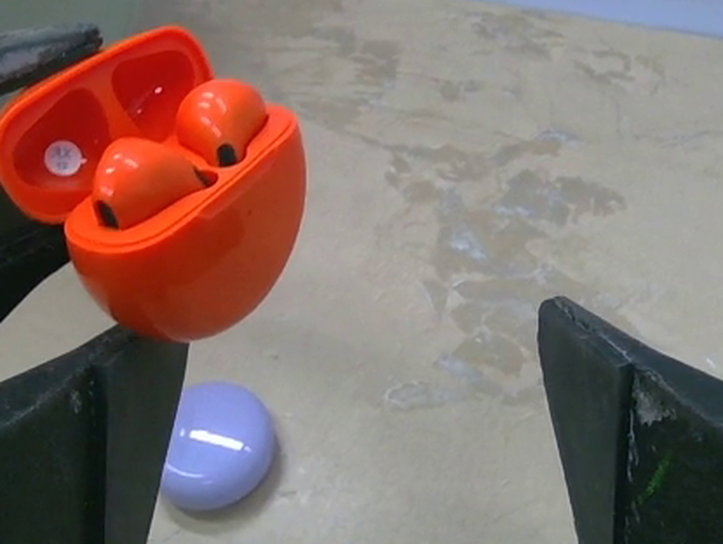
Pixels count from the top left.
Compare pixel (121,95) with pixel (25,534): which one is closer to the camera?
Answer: pixel (25,534)
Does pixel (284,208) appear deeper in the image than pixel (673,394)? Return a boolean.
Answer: true
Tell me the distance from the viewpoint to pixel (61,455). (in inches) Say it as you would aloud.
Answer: four inches
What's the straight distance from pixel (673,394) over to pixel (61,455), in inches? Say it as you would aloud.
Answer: three inches
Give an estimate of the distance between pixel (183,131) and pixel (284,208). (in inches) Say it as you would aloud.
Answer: one inch
